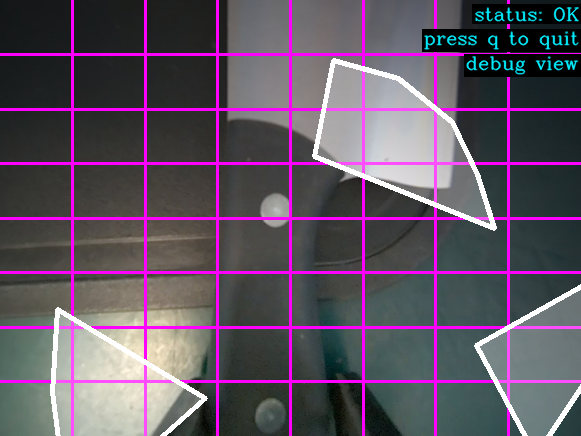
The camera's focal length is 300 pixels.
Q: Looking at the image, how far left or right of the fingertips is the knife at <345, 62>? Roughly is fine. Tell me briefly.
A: 2 centimeters right, more or less.
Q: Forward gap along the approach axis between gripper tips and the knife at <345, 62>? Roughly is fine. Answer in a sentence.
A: The knife at <345, 62> is 4 centimeters ahead.
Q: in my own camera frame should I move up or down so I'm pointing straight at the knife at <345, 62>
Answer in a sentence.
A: That's a move up.
